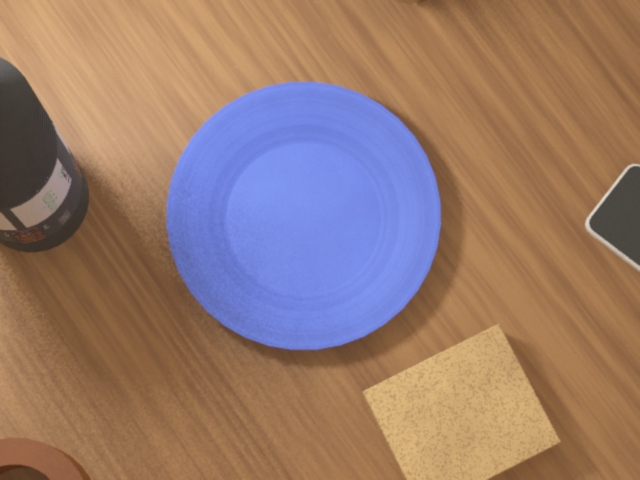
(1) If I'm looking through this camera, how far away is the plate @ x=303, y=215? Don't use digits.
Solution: one hundred twenty centimetres
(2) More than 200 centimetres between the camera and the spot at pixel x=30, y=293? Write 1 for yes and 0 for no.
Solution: 0
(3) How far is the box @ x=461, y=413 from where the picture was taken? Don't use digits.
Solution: one hundred fifteen centimetres
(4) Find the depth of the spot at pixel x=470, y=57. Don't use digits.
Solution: one hundred twenty-three centimetres
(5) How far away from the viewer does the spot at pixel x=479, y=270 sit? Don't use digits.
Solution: one hundred twenty centimetres
